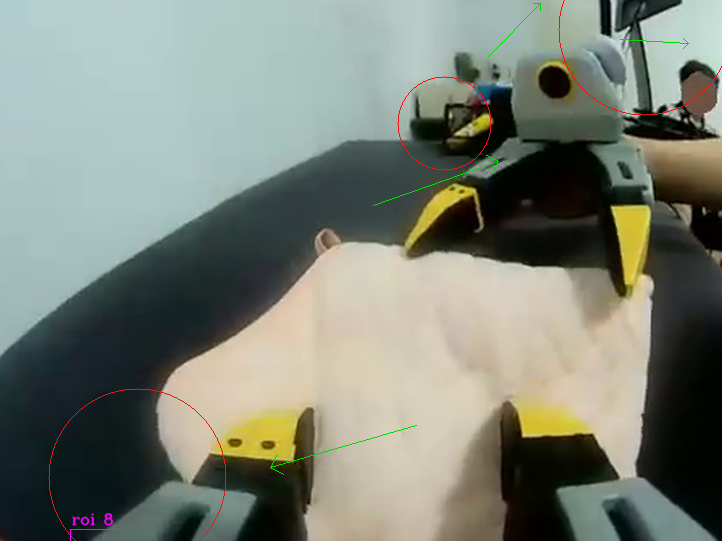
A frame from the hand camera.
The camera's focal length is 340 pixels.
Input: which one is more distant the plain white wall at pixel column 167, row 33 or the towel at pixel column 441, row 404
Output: the plain white wall
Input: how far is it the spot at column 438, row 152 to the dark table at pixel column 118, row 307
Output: 0.52 meters
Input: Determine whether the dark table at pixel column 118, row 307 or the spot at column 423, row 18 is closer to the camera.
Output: the dark table at pixel column 118, row 307
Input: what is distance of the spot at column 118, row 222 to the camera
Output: 0.34 meters
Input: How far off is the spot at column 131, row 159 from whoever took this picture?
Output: 0.33 meters
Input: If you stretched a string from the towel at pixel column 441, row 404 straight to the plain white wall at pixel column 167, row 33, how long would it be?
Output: 0.49 meters
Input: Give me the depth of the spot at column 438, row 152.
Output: 0.55 meters
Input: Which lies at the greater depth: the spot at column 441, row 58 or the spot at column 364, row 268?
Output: the spot at column 441, row 58
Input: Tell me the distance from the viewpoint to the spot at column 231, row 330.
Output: 0.21 meters
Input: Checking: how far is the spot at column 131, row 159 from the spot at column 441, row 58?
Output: 1.30 meters
